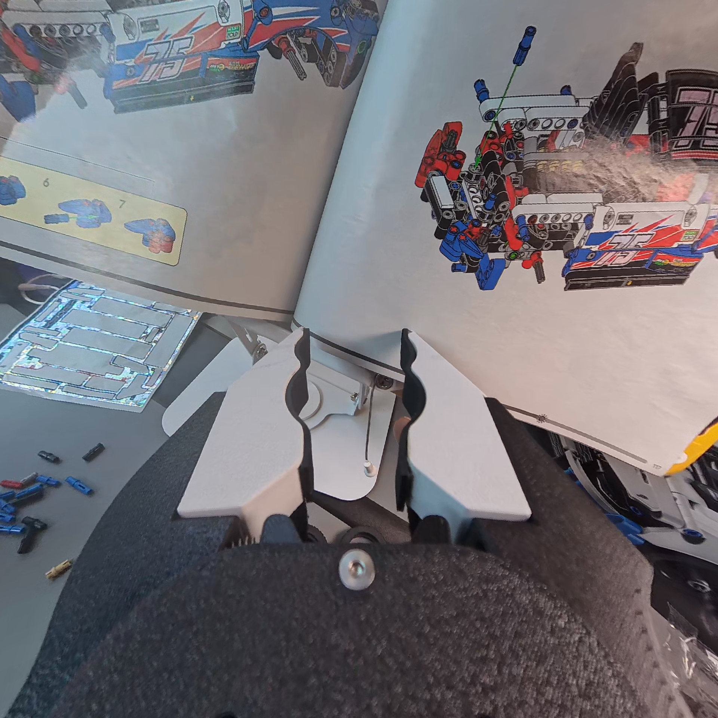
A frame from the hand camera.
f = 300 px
Could you check which is nearer to the camera, the spot at pixel (x=596, y=392) or the spot at pixel (x=9, y=626)?
The spot at pixel (x=596, y=392)
What's the camera's distance to the spot at pixel (x=273, y=497) (centimetres)?
6.6 centimetres
Camera-to-spot at pixel (x=76, y=376) range (centimetres)?
31.5 centimetres
In this picture, how far from the camera is the spot at pixel (x=581, y=147) (centimetres)?
11.3 centimetres
How far does the camera sit from the spot at pixel (x=703, y=179) (centimetres)?
11.0 centimetres
Tell me the distance from the camera to the spot at pixel (x=287, y=371). Answer in centimetres.
10.2 centimetres
